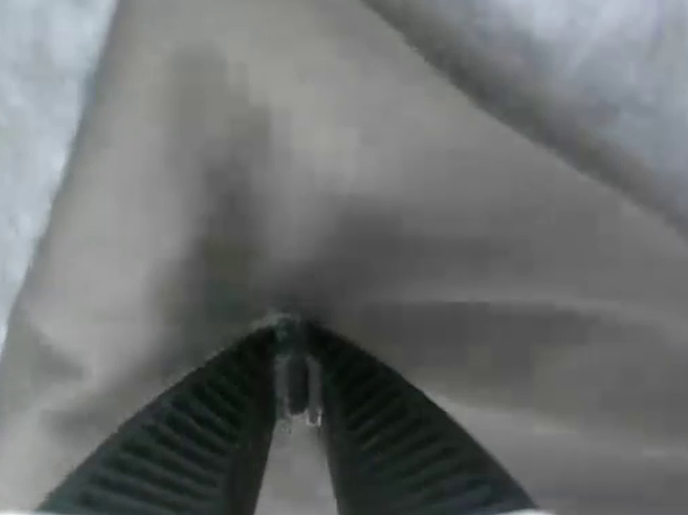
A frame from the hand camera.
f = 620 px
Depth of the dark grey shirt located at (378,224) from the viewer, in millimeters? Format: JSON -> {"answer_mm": 105}
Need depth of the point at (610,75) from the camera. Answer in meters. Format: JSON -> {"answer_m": 0.087}
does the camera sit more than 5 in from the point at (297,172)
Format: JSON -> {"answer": false}
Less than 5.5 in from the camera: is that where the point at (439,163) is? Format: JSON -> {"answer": true}
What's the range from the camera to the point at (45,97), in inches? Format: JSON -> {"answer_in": 3.7}
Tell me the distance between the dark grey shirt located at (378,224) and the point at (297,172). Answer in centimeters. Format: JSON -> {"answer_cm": 1.7}
